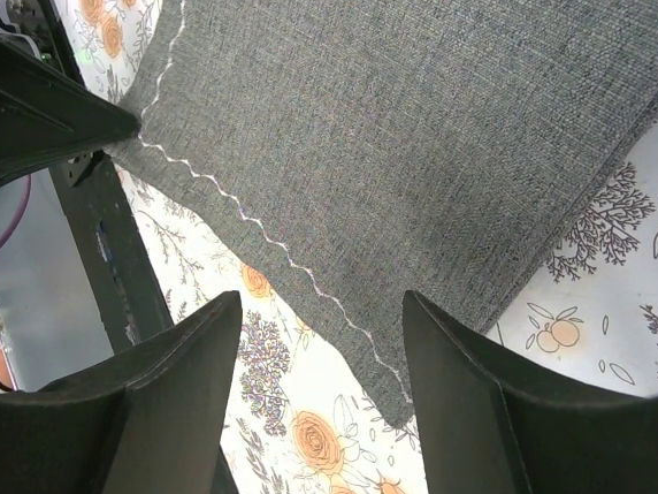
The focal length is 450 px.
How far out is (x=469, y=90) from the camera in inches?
6.60

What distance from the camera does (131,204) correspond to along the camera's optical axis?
0.356 metres

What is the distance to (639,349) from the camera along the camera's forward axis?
155mm

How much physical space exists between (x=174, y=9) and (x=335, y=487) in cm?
30.2

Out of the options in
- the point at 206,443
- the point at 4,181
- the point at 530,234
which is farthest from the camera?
the point at 4,181

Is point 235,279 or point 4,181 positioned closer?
point 4,181

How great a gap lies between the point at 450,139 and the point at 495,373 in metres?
0.116

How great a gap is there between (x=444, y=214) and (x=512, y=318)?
0.049 metres

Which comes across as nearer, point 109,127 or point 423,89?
point 423,89

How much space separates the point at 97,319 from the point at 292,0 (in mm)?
372

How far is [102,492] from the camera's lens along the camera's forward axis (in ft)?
0.206

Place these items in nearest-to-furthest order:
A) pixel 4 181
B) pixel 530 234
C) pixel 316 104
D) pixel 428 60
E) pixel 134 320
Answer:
pixel 530 234
pixel 428 60
pixel 316 104
pixel 4 181
pixel 134 320

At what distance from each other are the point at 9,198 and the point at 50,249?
0.121 meters

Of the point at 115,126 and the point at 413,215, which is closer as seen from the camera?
the point at 413,215

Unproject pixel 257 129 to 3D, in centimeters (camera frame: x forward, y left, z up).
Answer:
(24.3, 3.9, 6.3)

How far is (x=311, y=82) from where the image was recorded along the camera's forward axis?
21.4cm

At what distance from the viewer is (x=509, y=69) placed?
15.8cm

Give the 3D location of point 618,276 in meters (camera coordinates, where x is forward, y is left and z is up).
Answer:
(0.154, -0.099, -0.010)

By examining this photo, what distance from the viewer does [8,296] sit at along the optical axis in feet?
2.129

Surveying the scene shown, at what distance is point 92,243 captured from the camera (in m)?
0.420

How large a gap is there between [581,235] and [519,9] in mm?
81

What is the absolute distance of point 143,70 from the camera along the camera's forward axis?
29.8 centimetres

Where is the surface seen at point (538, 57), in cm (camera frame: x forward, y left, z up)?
(15.1, -7.1, 6.4)
